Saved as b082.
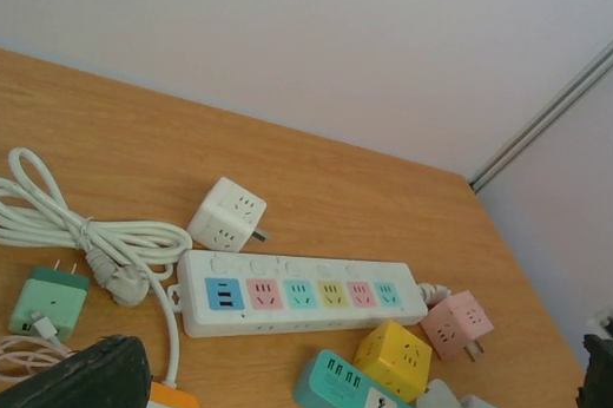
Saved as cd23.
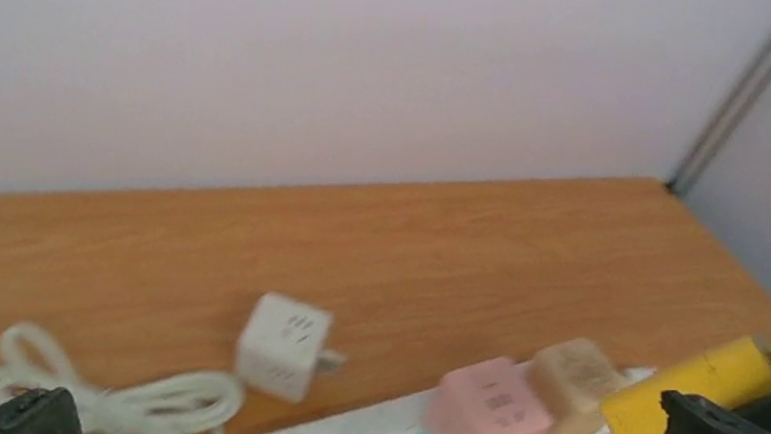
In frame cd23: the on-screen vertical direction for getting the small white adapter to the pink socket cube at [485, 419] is down
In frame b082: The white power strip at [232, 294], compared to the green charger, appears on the right side in the image.
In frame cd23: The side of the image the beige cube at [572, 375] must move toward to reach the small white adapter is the left.
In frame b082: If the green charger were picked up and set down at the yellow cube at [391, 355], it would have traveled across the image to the right.
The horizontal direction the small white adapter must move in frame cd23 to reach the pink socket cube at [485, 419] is right.
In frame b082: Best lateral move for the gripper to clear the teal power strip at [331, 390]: right.
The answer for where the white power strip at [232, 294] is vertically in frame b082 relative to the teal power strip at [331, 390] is up.
